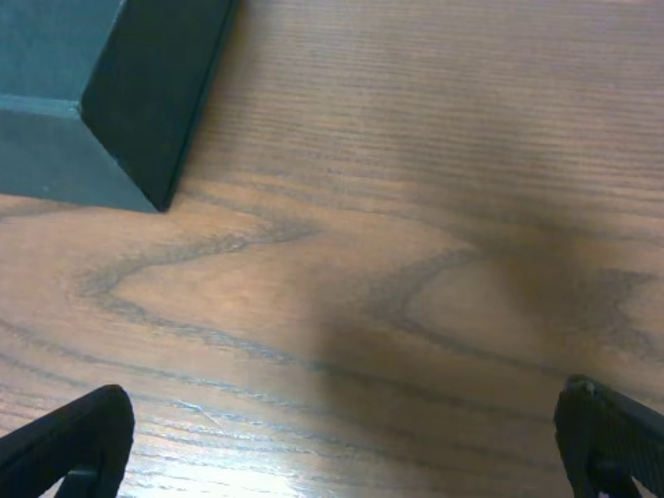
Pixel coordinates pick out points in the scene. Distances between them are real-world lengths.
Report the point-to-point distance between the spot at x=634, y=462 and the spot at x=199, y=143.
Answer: around 0.230 metres
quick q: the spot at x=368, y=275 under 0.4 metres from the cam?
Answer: yes
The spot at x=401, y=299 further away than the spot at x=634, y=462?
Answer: yes
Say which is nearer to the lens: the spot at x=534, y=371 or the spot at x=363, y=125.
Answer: the spot at x=534, y=371
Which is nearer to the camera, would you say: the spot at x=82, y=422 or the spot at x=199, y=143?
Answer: the spot at x=82, y=422
